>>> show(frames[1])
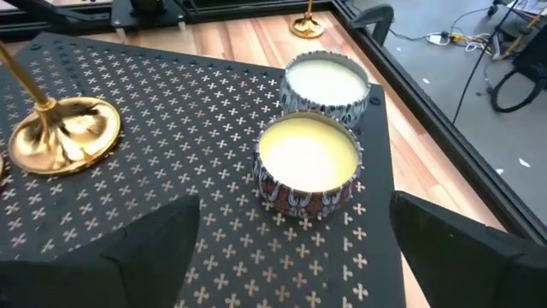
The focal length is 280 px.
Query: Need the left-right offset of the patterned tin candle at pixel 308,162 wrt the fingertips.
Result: right by 0.9 cm
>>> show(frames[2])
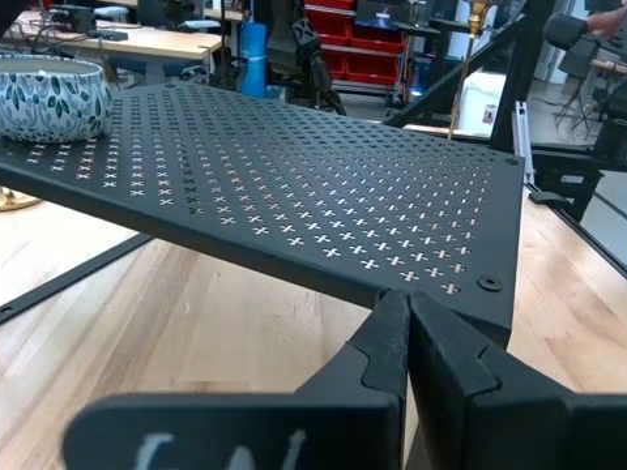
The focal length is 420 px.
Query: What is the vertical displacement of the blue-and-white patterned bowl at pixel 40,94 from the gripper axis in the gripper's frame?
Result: up by 5.2 cm
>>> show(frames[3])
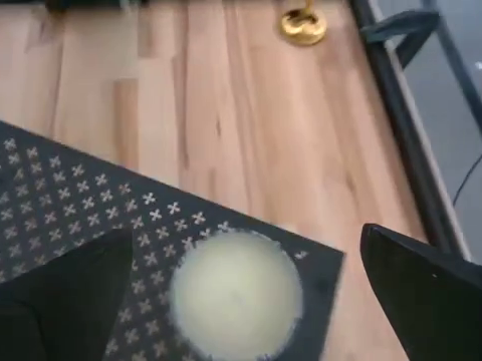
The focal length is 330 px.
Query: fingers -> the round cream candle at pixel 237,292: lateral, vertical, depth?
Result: left by 0.2 cm / down by 4.2 cm / forward by 2.4 cm
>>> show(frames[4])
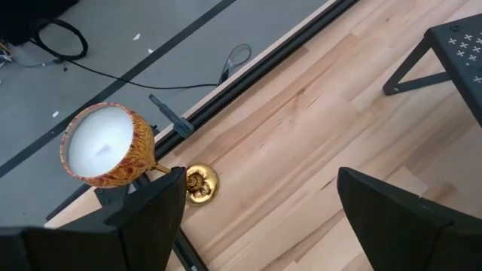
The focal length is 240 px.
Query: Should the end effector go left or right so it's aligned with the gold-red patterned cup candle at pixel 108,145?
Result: left
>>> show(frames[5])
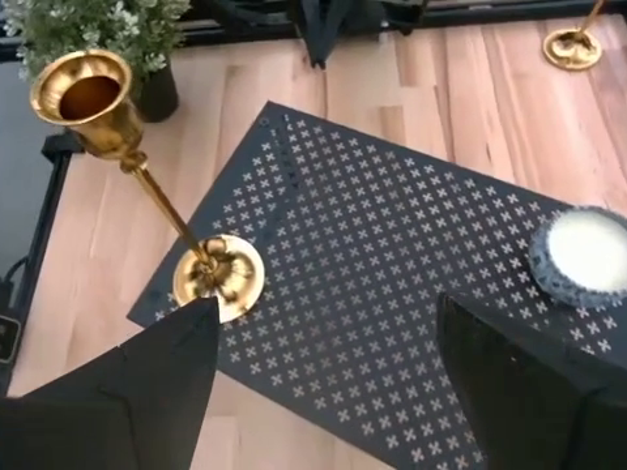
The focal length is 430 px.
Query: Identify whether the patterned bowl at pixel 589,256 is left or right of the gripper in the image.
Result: right
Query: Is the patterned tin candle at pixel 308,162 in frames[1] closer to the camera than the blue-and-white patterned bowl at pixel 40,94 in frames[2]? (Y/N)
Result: Y
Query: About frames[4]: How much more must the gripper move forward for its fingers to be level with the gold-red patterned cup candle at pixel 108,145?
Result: roughly 6.7 cm
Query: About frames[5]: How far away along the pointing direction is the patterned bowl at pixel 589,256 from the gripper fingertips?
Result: roughly 14.0 cm
